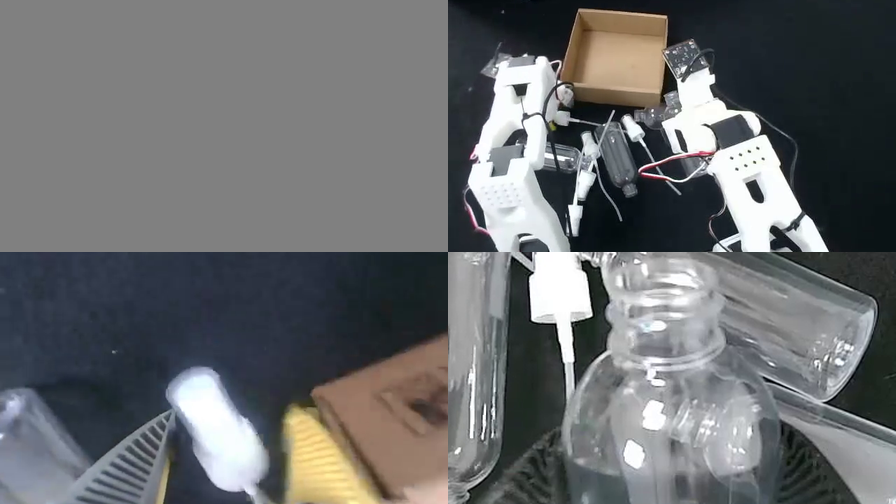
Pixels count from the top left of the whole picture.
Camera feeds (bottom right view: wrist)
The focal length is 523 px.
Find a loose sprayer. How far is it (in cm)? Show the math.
Location: (560, 281)
Edge pixels: (530, 306), (589, 297)
Apparent span = √((589 − 530)² + (306 − 297)²) = 60 px
Physical span ≈ 2.2 cm
Depth = focal length × physical span ÷ apparent span = 523 × 2.2 ÷ 60 = 19.2 cm
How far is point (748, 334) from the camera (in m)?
0.180
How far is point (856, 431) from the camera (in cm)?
17.7
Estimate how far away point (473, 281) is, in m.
0.189
